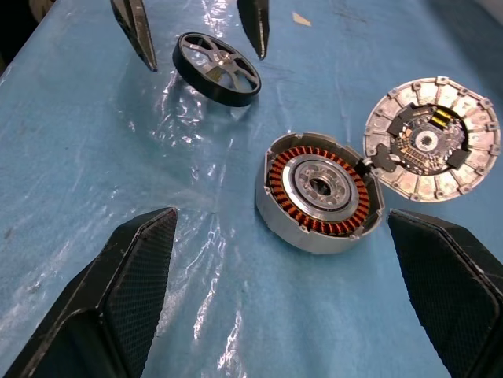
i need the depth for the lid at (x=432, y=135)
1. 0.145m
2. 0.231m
2
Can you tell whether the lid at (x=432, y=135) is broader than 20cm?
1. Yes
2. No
2
